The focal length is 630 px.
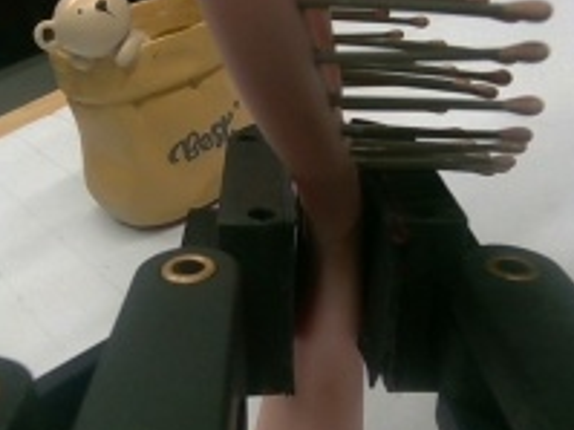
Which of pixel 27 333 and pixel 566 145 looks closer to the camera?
pixel 27 333

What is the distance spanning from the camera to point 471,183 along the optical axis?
25.4 centimetres

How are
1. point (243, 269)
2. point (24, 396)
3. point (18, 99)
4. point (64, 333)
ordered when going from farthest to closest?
point (18, 99) > point (64, 333) > point (243, 269) > point (24, 396)

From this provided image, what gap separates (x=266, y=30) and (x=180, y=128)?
18.5 cm

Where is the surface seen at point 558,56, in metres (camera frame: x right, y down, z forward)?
(0.143, -0.084, 0.331)

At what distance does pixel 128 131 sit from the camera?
245 mm

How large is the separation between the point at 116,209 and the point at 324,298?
0.192 metres

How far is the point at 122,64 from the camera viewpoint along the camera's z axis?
0.230 meters

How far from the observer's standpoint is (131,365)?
62 millimetres

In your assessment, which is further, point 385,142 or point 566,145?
point 566,145

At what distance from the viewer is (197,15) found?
0.921ft

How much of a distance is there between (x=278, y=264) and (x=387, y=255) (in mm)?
15

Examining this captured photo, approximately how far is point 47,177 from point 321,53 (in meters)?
0.296

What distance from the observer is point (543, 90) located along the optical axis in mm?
304

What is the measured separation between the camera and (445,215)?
0.282ft

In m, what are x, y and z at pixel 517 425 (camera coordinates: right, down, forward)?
(0.023, 0.021, 0.061)

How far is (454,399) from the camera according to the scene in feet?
0.268

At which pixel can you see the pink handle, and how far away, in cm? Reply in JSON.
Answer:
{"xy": [321, 290], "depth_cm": 9.6}
